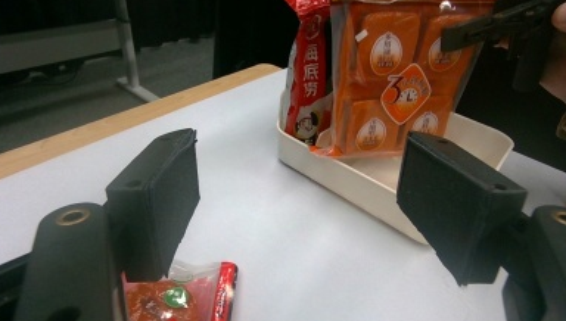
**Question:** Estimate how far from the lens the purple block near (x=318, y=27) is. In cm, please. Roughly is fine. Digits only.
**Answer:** Can't see any purple block

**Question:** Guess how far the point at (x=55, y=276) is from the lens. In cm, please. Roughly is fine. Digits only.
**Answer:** 5

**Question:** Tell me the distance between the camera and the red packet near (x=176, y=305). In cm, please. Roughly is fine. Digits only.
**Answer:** 23

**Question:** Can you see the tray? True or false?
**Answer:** True

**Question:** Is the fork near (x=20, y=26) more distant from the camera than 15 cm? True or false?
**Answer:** No fork in this image

